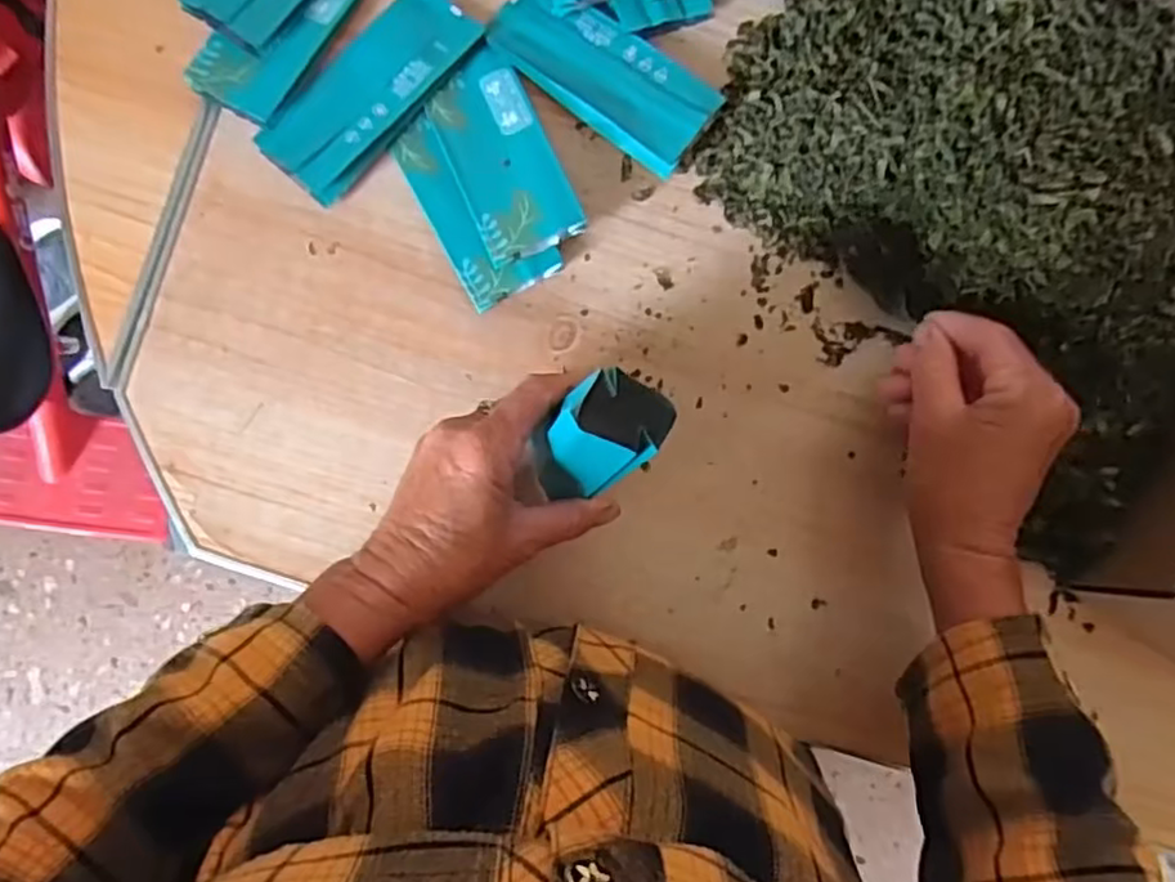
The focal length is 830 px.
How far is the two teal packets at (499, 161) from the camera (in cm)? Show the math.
Edge pixels: (449, 79), (550, 278)
Actual size ≈ 12.3 cm
Size in the image = √((550 − 449)² + (278 − 79)²) = 223 px
Depth = focal length × actual size ÷ size in the image = 830 × 12.3 ÷ 223 = 45.8 cm
